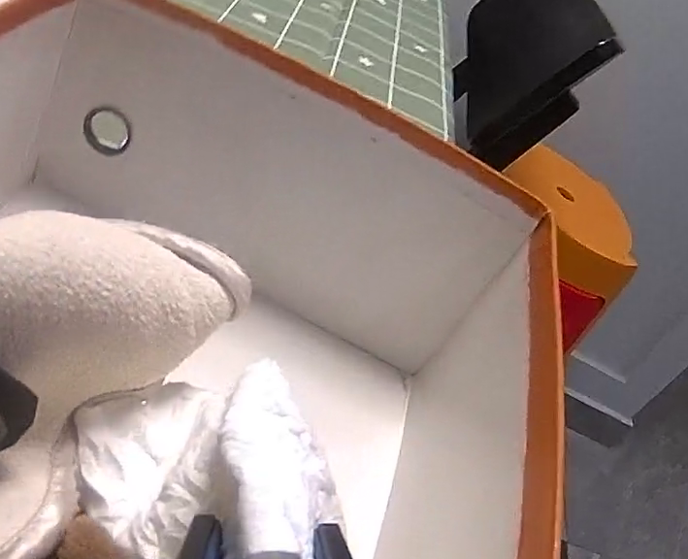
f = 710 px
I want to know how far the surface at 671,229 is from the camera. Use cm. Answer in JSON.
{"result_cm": 130.3}
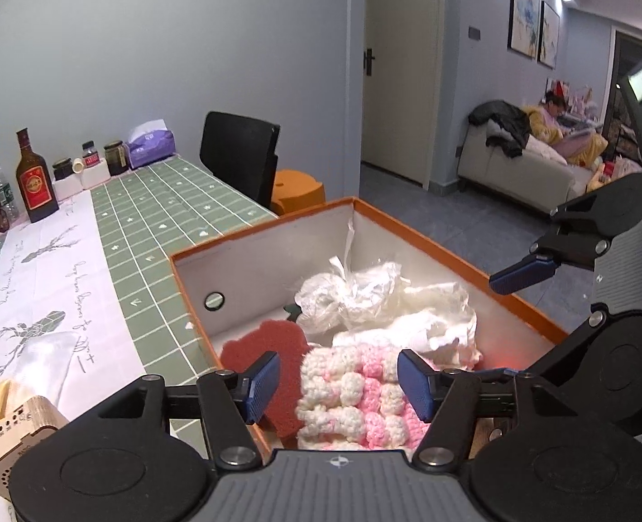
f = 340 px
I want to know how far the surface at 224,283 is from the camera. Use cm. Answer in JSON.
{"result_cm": 34.1}
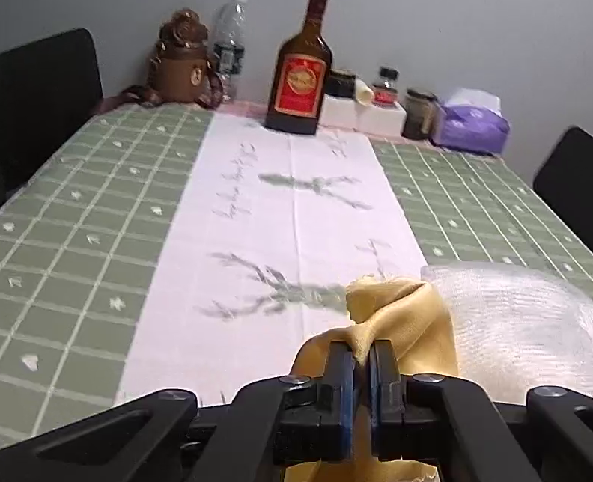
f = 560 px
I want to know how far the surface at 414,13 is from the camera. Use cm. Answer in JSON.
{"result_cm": 106.5}
